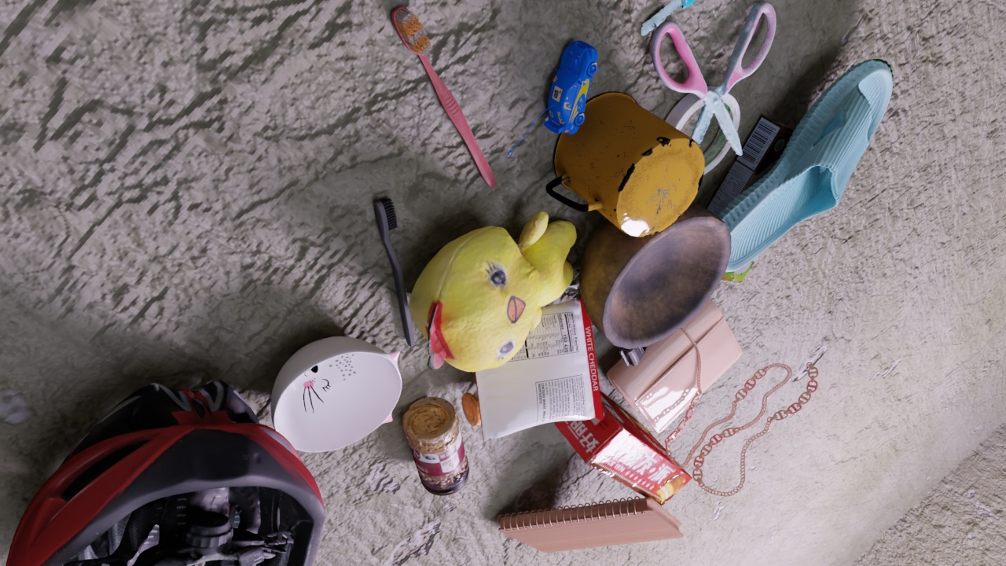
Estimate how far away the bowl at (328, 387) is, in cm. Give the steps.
Opposite edges: (270, 394), (400, 394)
Real size ≈ 11.4 cm
Size in pixels = 400 − 270 = 130 px
Focal length ≈ 720 px
Depth = focal length × real size / size in pixels = 720 × 11.4 / 130 = 63.1 cm
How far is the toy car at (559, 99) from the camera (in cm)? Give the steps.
Opposite edges: (572, 41), (509, 156)
Real size ≈ 10.6 cm
Size in pixels = √((572 − 509)² + (156 − 41)²) = 131 px
Depth = focal length × real size / size in pixels = 720 × 10.6 / 131 = 58.3 cm
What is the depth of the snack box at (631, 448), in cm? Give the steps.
Opposite edges: (555, 423), (690, 479)
Real size ≈ 18.2 cm
Size in pixels = √((690 − 555)² + (479 − 423)²) = 146 px
Depth = focal length × real size / size in pixels = 720 × 18.2 / 146 = 89.8 cm
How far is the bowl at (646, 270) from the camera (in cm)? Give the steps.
Opposite edges: (580, 273), (725, 272)
Real size ≈ 14.6 cm
Size in pixels = √((725 − 580)² + (273 − 272)²) = 145 px
Depth = focal length × real size / size in pixels = 720 × 14.6 / 145 = 72.5 cm
